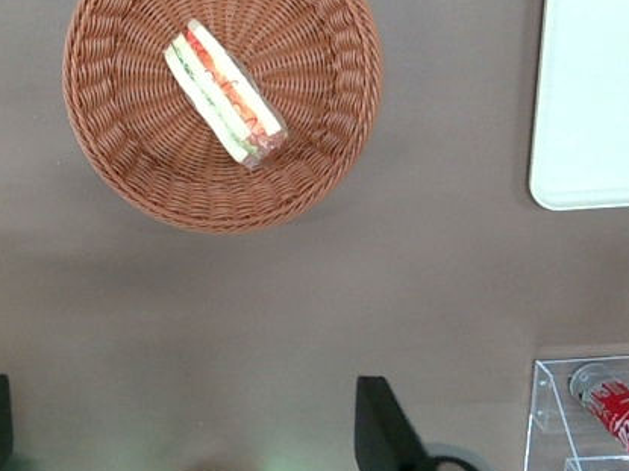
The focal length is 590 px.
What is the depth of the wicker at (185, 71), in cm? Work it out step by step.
Real size ≈ 28.7 cm
Opposite edges: (64, 71), (379, 71)
Size in pixels = 379 - 64 = 315 px
Depth = focal length · real size / size in pixels = 590 · 28.7 / 315 = 53.8 cm
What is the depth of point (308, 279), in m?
0.653
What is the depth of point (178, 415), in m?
0.705
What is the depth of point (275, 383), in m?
0.692
